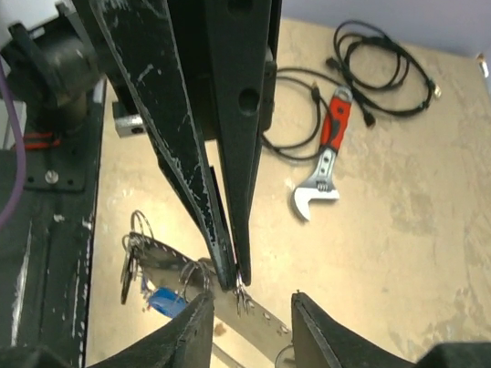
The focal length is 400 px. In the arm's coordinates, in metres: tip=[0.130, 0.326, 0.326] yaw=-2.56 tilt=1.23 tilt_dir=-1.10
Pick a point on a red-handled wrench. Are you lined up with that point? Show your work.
Red-handled wrench: at (317, 188)
Where the gripper would land if it went straight down: (165, 346)
Offset right in the image ≈ 0.185 m
Offset up in the image ≈ 0.212 m
Image right, in the arm's axes = (cos(yaw), sin(yaw)) = (cos(-2.56), sin(-2.56)) = (-0.836, -0.549)
Image up, in the arm's axes = (-sin(yaw), cos(yaw)) = (0.549, -0.836)
Move = offset right × image right + offset up × image up = 0.185 × (-0.836, -0.549) + 0.212 × (0.549, -0.836) = (-0.038, -0.279) m
Target = tip + move = (0.130, 0.326) + (-0.038, -0.279) = (0.092, 0.047) m
Distance to move = √((-0.038)² + (-0.279)²) = 0.282 m
Lined up (within 0.02 m)? 0.282 ≥ 0.02, so no
